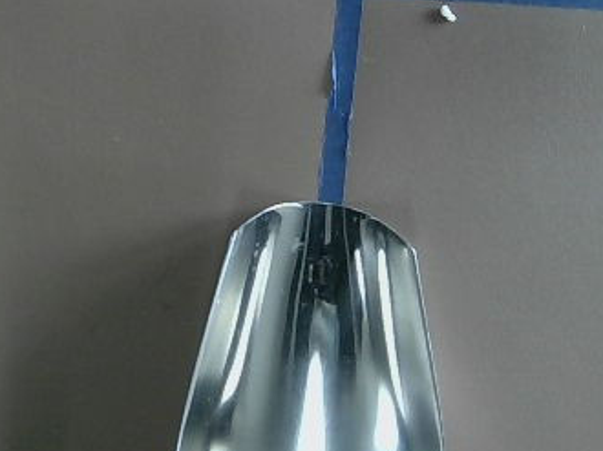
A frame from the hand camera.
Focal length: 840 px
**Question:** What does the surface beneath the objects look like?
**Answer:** It is a plain, flat, grey-brown surface.

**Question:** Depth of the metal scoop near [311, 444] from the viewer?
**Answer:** That's 12.7 inches.

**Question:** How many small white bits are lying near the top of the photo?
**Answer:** There is one small white bit.

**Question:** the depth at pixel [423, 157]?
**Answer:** 13.4 inches, roughly.

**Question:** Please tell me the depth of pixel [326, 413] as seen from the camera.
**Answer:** That's 12.7 inches.

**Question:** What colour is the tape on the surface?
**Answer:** Blue

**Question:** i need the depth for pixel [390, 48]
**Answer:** It's about 13.2 inches away.

